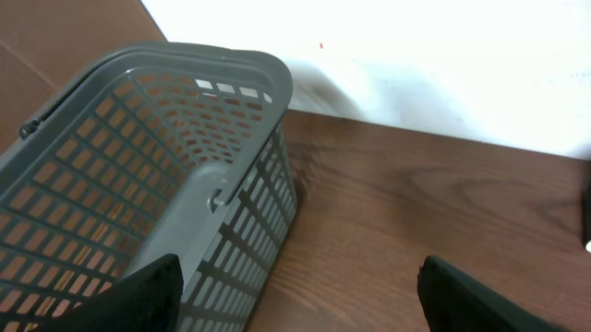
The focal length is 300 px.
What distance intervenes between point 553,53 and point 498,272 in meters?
0.290

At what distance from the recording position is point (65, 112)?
1.132 ft

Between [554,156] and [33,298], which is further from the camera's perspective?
[554,156]

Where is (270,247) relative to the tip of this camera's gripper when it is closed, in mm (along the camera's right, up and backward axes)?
(-36, -75, -307)

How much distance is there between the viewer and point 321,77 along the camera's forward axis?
547 mm

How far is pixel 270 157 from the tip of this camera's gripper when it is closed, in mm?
232

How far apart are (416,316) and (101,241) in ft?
1.503

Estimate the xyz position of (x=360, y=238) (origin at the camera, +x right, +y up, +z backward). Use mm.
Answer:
(99, -114, -475)

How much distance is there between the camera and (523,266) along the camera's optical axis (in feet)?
1.334

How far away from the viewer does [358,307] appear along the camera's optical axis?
424 mm

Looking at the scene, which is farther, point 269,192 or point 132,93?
point 132,93

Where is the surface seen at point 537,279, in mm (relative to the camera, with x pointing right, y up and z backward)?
(320, -151, -395)

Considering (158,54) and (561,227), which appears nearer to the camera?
(158,54)

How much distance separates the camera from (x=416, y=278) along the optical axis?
42.8 centimetres

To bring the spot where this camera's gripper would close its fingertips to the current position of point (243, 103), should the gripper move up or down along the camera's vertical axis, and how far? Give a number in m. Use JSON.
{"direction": "up", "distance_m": 0.112}

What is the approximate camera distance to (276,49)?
53.3 centimetres

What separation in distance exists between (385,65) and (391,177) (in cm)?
18.7

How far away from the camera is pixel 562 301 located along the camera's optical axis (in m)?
0.378

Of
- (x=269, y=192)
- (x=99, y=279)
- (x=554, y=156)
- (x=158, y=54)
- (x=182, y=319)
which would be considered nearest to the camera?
(x=182, y=319)

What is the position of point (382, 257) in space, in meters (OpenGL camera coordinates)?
(0.129, -0.138, -0.453)

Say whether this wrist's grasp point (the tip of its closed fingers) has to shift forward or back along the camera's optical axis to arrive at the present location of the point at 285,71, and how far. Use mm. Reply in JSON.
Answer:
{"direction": "forward", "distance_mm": 205}

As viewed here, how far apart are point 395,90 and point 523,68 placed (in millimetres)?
174

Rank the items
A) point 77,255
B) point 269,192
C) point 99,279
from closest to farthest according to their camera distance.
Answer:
point 269,192 → point 77,255 → point 99,279

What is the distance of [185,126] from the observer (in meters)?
0.495

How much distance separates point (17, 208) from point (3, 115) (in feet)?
0.627

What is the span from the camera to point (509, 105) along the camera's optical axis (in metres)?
0.442

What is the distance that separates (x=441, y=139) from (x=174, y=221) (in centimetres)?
50.3
